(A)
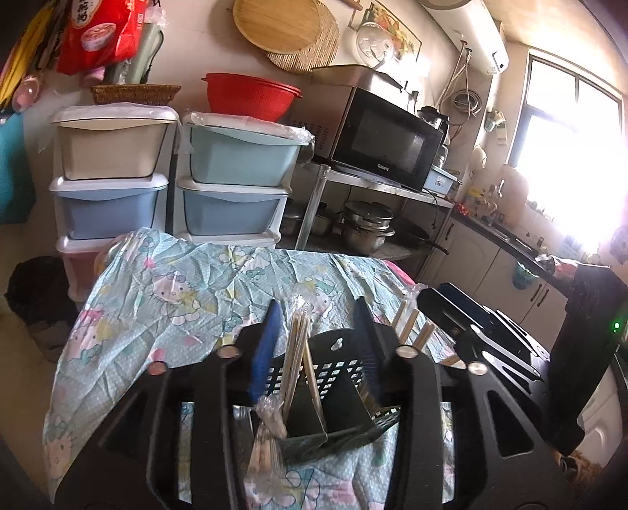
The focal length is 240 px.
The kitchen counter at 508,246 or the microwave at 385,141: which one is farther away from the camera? kitchen counter
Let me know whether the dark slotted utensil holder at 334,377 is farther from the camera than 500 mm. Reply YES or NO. NO.
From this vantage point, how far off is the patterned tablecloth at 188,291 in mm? 390
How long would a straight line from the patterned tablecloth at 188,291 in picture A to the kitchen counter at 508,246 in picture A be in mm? 1626
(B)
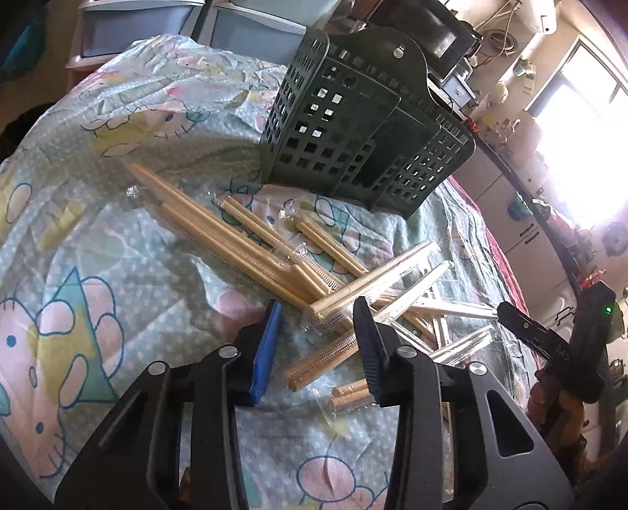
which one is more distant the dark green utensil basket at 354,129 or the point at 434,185 point at 434,185
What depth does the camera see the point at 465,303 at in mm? 220
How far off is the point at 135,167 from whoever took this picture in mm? 122
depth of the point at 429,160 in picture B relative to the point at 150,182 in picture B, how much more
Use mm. 72
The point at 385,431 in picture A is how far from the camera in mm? 229
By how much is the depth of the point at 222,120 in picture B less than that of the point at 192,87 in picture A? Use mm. 427
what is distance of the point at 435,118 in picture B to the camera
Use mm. 220
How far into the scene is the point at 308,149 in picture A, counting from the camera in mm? 685
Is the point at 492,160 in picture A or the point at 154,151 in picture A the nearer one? point at 154,151 in picture A
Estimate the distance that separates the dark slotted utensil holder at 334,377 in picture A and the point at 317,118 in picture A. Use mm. 783
